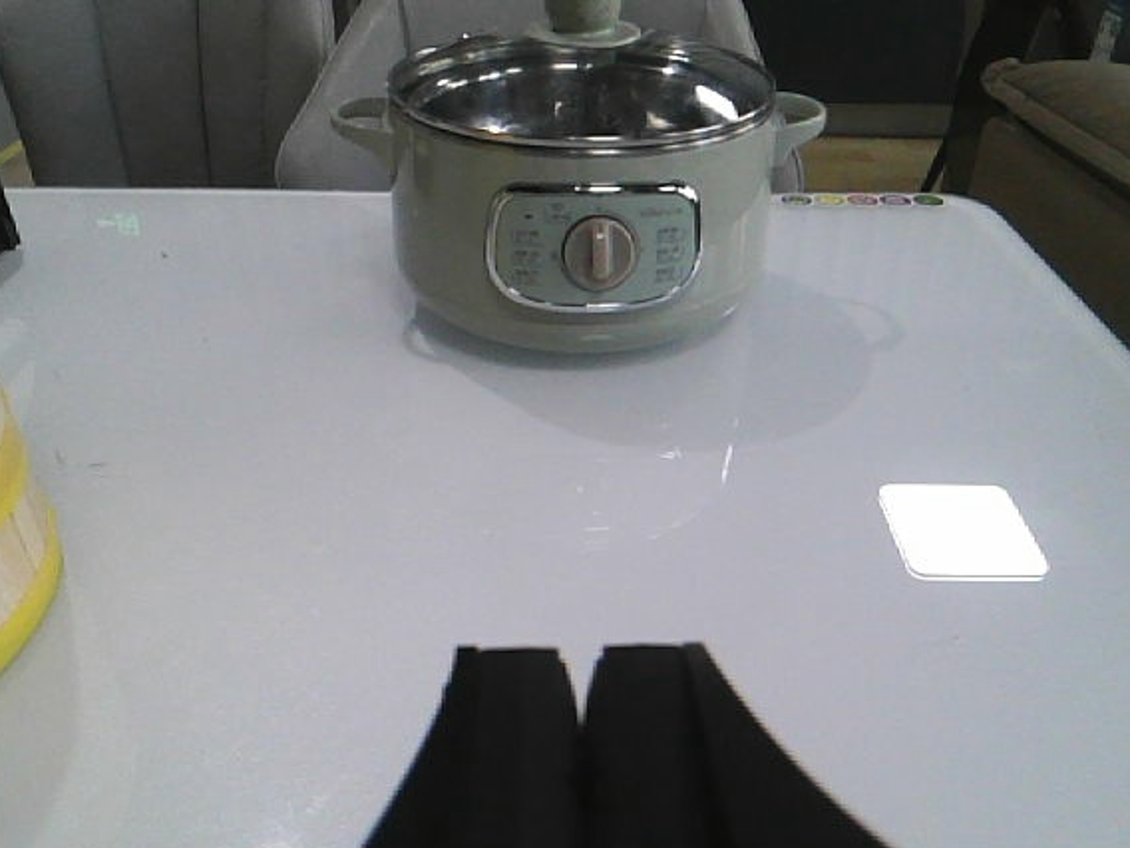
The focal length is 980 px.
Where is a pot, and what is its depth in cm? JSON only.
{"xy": [579, 188], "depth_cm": 52.4}
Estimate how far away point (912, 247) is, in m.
0.760
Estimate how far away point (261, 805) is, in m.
0.354
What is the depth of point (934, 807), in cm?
35.6
